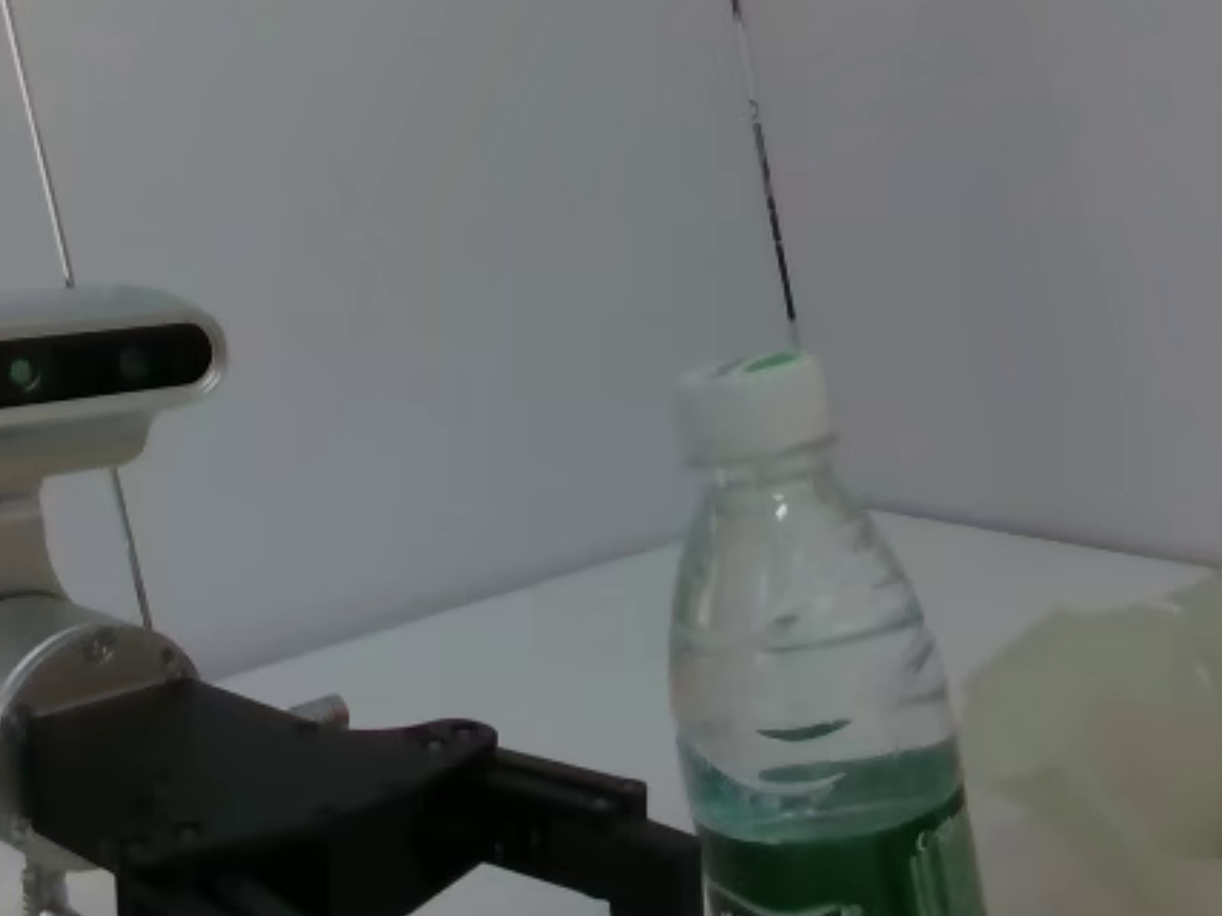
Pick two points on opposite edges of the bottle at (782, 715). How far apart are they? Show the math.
Physical size ≈ 5.8 cm
Edges: (677, 734), (945, 687)
Size in pixels = √((945 - 677)² + (734 - 687)²) = 272 px
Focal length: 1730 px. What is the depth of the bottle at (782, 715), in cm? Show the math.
Distance from the camera = focal length · physical size / size in pixels = 1730 · 5.8 / 272 = 36.9 cm
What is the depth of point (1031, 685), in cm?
51.3
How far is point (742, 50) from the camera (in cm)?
100.3
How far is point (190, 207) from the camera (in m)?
0.904
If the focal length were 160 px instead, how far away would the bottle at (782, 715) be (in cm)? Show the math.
Distance from the camera = focal length · physical size / size in pixels = 160 · 5.8 / 272 = 3.4 cm
